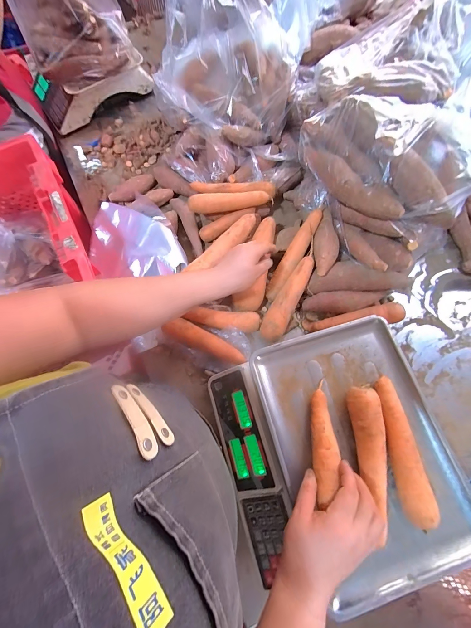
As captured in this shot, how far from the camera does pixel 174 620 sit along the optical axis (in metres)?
0.167

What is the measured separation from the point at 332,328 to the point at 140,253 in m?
0.411

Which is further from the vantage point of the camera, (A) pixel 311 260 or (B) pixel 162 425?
(A) pixel 311 260

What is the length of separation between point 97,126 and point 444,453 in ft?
3.497

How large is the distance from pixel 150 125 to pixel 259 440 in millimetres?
831

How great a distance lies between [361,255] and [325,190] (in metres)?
0.157

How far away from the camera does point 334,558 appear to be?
0.278 m

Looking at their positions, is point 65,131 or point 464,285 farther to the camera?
point 65,131

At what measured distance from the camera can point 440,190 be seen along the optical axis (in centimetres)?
42.0

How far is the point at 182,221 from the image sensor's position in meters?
0.610

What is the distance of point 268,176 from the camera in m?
0.609

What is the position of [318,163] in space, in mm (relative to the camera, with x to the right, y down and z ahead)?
(165, -299, 508)

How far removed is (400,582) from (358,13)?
1256 mm

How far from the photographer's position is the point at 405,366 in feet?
1.372

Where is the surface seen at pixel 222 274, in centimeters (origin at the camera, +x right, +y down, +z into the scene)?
(-1.8, -6.3, 41.1)

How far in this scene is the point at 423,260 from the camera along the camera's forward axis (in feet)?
1.883

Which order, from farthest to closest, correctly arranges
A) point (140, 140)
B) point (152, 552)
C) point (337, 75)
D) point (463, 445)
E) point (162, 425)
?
point (140, 140), point (337, 75), point (463, 445), point (162, 425), point (152, 552)

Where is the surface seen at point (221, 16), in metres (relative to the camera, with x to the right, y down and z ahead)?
(-0.028, -0.658, 0.564)

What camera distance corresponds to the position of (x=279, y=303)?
0.513m

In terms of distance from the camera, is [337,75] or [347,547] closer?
[347,547]

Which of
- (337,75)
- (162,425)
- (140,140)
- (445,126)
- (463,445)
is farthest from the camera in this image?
(140,140)

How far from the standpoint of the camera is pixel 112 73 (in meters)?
0.660

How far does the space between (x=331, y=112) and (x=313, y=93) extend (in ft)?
0.552
